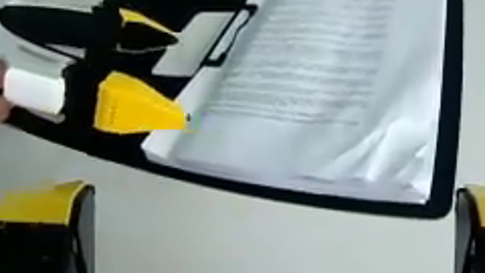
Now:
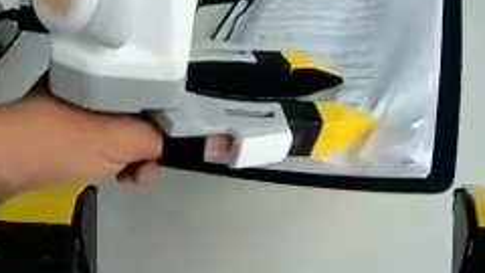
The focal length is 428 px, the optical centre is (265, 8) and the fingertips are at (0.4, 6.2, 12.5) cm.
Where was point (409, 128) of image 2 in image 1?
[410, 156]
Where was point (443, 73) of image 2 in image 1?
[444, 100]
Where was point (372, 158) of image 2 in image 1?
[372, 181]
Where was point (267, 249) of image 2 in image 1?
[266, 264]
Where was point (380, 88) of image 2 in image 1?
[380, 107]
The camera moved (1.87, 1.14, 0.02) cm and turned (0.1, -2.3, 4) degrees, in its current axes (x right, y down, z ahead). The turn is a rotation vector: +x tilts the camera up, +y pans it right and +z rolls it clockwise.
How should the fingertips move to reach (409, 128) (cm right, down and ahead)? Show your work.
Match in image 1: (410, 156)
Lens distortion: too large to triangulate
Depth by eye ≈ 23.7 cm
Right of the camera ≈ 8.5 cm
Down from the camera ≈ 7.1 cm
From the fingertips = (right, down, depth) − fingertips = (8.5, 7.1, 23.7) − (0.4, 6.2, 12.5) = (8.1, 0.9, 11.2) cm
Between the fingers? no
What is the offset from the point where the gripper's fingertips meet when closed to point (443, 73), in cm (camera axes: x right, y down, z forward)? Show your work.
Match in image 1: (444, 100)
Lens distortion: large, but it has little effect on this depth
Without the rotation = (444, 100) rotated by (-0.1, 2.3, -4) degrees = (471, 89)
Shift in x = 471 − 443 = 28 px
Pixels from centre = 471 − 265 = 206 px
Depth = (focal length × move right − pixels from centre × move ahead) / shift = (428 × 1.87 − 206 × 0.02) / 28 = (800.36 − 4.12) / 28 = 796.24 / 28 = 28.4 cm
Right of the camera ≈ 12.7 cm
Down from the camera ≈ 4.6 cm
From the fingertips = (right, down, depth) − fingertips = (12.7, 4.6, 28.4) − (0.4, 6.2, 12.5) = (12.3, -1.6, 15.9) cm
Between the fingers? no
